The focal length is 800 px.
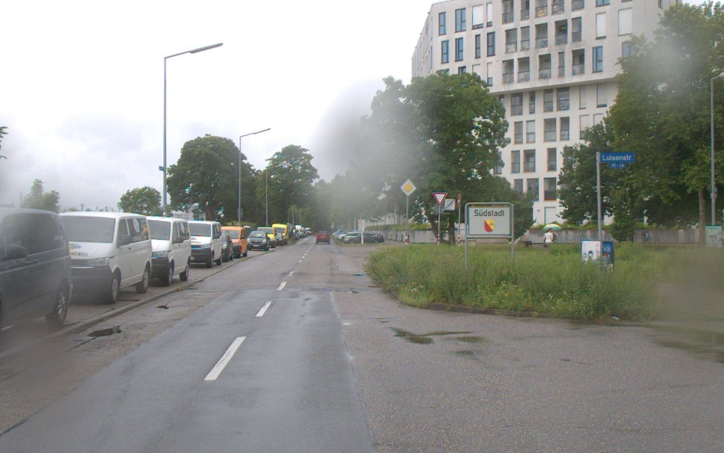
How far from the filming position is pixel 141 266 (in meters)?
20.0

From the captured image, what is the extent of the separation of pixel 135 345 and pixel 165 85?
23.2m

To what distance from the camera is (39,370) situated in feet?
30.9

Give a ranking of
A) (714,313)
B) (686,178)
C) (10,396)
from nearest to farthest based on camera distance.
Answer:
(10,396), (714,313), (686,178)

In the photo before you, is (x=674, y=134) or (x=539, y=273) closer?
(x=539, y=273)

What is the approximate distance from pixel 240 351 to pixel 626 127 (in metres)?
53.6

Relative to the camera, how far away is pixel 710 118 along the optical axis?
5091cm

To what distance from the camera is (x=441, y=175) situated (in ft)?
178

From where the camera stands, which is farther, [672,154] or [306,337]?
[672,154]

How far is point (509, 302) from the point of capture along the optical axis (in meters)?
15.5

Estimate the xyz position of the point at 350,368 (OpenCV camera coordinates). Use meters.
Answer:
(-0.12, 1.48, 8.80)

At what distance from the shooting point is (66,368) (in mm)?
9547

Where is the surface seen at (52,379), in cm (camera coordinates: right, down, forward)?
(-339, 159, 874)

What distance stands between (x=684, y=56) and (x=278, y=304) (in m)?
47.9

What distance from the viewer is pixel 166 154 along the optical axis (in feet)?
106

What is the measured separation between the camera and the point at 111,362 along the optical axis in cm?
968

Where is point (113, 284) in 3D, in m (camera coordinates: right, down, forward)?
(-5.45, 1.20, 17.50)

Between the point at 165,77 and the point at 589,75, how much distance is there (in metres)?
55.7

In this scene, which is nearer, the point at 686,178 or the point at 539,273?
the point at 539,273

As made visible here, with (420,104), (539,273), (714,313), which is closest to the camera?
(714,313)

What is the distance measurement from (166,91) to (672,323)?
23.9 metres

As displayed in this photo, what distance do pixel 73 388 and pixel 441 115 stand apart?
50.0m

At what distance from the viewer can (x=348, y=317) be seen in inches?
564
